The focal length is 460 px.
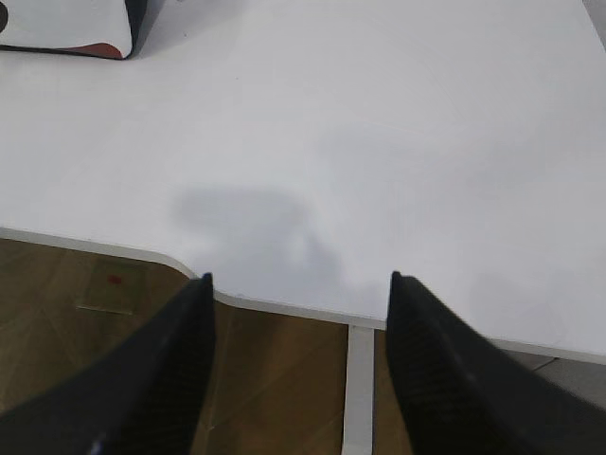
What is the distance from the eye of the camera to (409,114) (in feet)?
1.567

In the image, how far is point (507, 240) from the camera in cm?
41.2

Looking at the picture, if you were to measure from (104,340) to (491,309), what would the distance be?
0.989 meters

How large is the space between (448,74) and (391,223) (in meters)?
0.222

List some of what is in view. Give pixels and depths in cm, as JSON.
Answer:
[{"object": "wooden floor", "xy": [67, 322], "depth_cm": 111.1}]

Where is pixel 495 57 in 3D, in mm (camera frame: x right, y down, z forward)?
(227, -182, 557)

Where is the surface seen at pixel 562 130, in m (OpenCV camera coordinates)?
(0.279, -0.087, 0.507)

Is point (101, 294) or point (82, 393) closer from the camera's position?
point (82, 393)

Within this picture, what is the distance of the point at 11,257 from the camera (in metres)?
1.177

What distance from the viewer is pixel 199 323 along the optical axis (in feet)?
0.334

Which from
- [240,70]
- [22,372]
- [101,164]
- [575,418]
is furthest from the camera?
[22,372]

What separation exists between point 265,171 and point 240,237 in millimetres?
70

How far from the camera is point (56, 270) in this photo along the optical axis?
1173 mm

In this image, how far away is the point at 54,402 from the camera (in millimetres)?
68

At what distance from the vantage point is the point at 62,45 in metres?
0.421

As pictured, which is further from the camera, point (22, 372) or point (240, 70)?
point (22, 372)

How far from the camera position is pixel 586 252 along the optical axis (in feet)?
1.381

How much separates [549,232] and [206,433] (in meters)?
0.909
